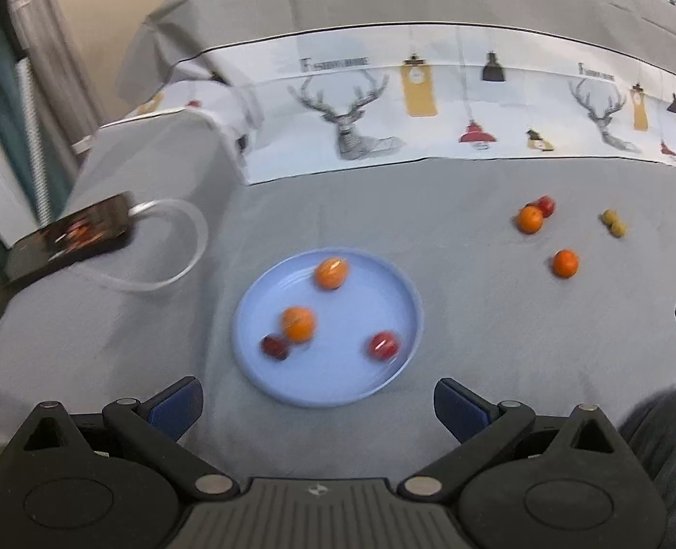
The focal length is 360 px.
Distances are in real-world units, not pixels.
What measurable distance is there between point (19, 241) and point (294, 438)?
1.232 ft

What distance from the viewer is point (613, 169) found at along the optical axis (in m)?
0.557

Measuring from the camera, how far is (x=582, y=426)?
0.242ft

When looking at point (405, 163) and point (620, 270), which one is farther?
point (405, 163)

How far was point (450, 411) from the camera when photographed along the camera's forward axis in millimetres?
120

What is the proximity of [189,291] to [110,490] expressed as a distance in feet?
1.096

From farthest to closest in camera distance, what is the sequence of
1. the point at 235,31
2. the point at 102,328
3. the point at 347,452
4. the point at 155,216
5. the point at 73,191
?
the point at 235,31, the point at 73,191, the point at 155,216, the point at 347,452, the point at 102,328

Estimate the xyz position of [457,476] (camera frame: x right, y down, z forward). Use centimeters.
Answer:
(2.5, 4.0, 6.1)

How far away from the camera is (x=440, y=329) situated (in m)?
0.381

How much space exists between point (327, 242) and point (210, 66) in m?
0.437

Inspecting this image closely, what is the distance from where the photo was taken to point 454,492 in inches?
2.25

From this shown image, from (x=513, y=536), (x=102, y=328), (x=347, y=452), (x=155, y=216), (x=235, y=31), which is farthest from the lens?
(x=235, y=31)

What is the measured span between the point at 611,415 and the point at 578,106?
69.1 cm

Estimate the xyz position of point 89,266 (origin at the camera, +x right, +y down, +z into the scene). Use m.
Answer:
(-0.230, -0.010, 0.273)

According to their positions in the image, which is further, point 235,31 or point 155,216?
point 235,31

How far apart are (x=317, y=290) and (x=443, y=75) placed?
52.1cm

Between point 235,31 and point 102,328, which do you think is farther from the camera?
point 235,31

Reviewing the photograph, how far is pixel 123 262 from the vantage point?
0.288 m

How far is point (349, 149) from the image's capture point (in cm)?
63.6

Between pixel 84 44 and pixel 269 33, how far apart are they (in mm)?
624

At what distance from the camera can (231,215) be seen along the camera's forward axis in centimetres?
52.9

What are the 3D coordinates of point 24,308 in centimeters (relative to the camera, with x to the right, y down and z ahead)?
(-29.5, 2.7, 23.8)

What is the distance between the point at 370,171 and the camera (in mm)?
598
